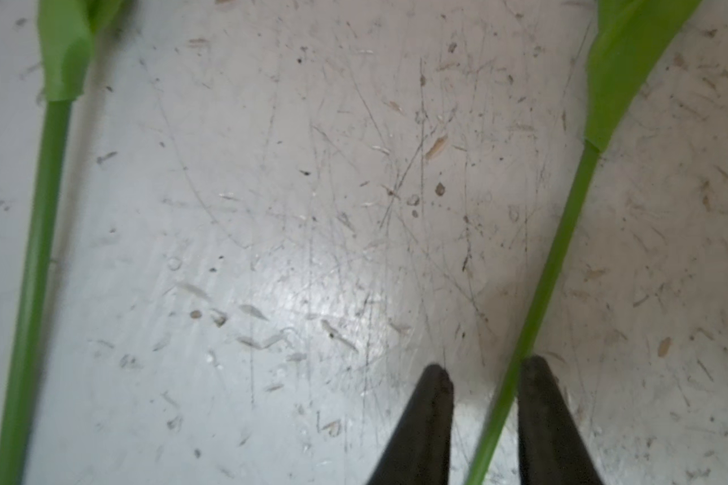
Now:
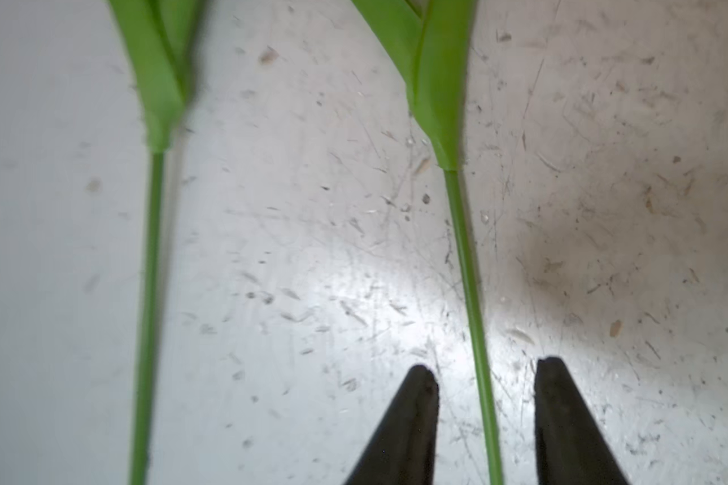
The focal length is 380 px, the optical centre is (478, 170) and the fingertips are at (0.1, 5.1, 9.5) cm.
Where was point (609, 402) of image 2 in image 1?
[655, 433]
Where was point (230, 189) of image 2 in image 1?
[168, 171]
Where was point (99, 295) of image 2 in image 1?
out of view
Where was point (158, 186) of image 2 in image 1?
[59, 163]
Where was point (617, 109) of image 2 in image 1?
[673, 88]
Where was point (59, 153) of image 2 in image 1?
out of view
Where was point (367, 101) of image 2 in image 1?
[366, 62]
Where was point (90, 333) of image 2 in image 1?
out of view
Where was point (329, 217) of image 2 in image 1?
[310, 210]
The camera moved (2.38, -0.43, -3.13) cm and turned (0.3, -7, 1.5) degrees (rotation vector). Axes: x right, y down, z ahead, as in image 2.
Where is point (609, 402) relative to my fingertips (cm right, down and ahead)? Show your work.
Same point in image 1: (655, 433)
Lens distortion: small
Corrected for the turn = (655, 433) rotated by (-0.3, 7, -1.5) degrees = (724, 449)
Parallax in x = 724 - 609 = 115 px
Pixels from centre = 724 - 478 = 246 px
Depth = (focal length × move right - pixels from centre × move ahead) / parallax = (380 × 2.38 - 246 × (-3.13)) / 115 = (904.4 - (-769.98)) / 115 = 1674.38 / 115 = 14.6 cm
Right of the camera ≈ 5.0 cm
Down from the camera ≈ 8.4 cm
Offset = (right, down, depth) - fingertips = (5.0, 8.4, 14.6) - (0.1, 5.1, 9.5) = (4.9, 3.3, 5.1) cm
Would the fingertips close on that exact spot? no
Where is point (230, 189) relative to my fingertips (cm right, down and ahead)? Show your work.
Same point in image 1: (168, 171)
Lens distortion: small
Corrected for the turn = (168, 171) rotated by (-0.3, 7, -1.5) degrees = (239, 180)
Parallax in x = 239 - 230 = 9 px, too small to triangulate
Estimated depth ≈ 15.9 cm
Right of the camera = (x - centre x) × depth / focal length = (230 - 478) × 15.9 / 380 = -10.4 cm
Down from the camera = (y - centre y) × depth / focal length = (189 - 170) × 15.9 / 380 = 0.8 cm
Offset = (right, down, depth) - fingertips = (-10.4, 0.8, 15.9) - (0.1, 5.1, 9.5) = (-10.5, -4.3, 6.4) cm
Would the fingertips close on that exact spot? no
